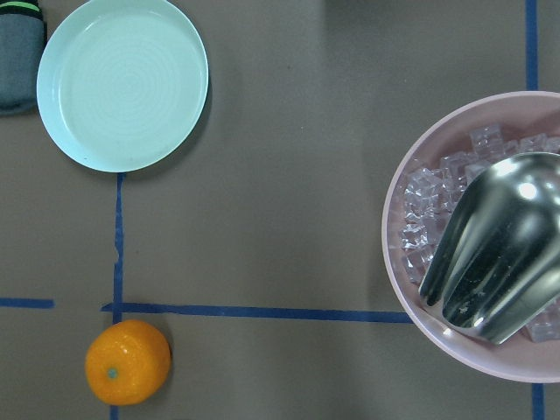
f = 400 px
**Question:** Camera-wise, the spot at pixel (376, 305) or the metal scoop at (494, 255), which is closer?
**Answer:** The metal scoop at (494, 255) is closer to the camera.

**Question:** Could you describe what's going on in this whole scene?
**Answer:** A pale plate, an orange fruit and a pink bowl sit on a grey-brown surface marked with blue lines. The bowl holds clear, ice-like cubes with a shiny metal scoop resting on top. Part of a dark grey item with a green stripe shows in the top left corner.

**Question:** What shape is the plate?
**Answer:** Round, like a flat disc.

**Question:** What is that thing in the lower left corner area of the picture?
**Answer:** It looks like an orange citrus fruit, such as an orange or a mandarin.

